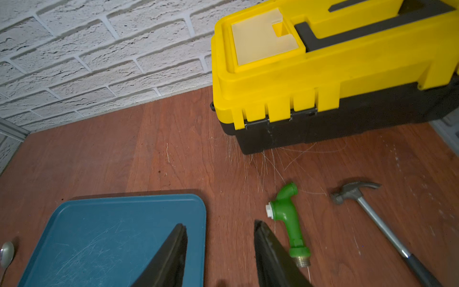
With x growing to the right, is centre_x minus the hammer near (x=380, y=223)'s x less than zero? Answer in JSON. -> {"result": "yes"}
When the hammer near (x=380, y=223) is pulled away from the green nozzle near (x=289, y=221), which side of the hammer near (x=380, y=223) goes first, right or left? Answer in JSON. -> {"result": "right"}
